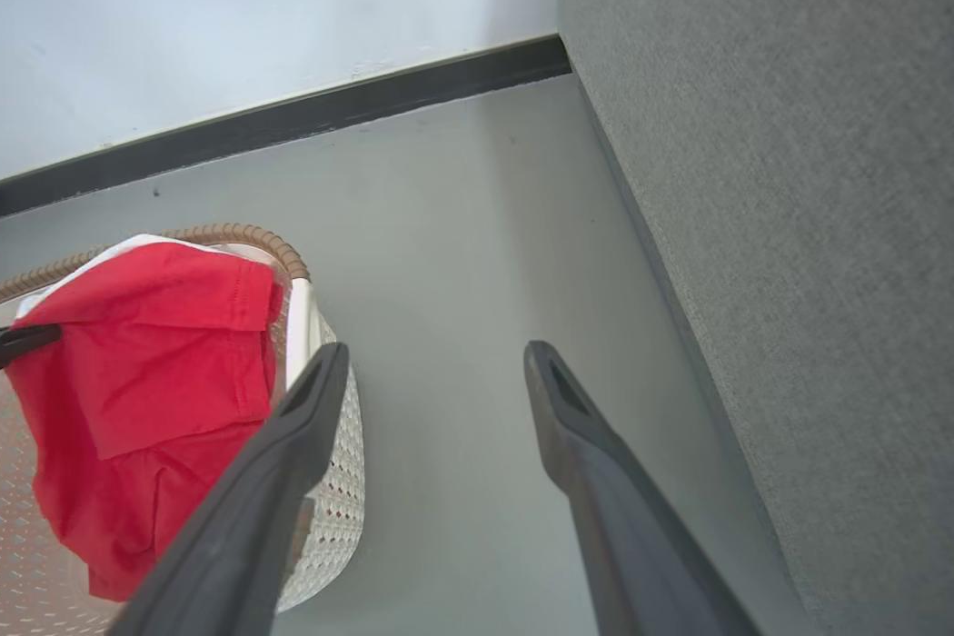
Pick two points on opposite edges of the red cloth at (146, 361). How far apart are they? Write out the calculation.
Actual span ≈ 17.8 cm
Endpoints: (39, 503), (228, 255)
Apparent span = sqrt((228 - 39)^2 + (503 - 255)^2) = 312 px
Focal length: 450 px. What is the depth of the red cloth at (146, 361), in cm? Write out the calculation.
Depth = focal length * actual span / apparent span = 450 * 17.8 / 312 = 25.7 cm
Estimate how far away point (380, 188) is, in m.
0.473
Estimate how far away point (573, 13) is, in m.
0.324
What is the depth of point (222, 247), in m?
0.280
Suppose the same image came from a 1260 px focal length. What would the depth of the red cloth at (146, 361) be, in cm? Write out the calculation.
Depth = focal length * actual span / apparent span = 1260 * 17.8 / 312 = 71.9 cm
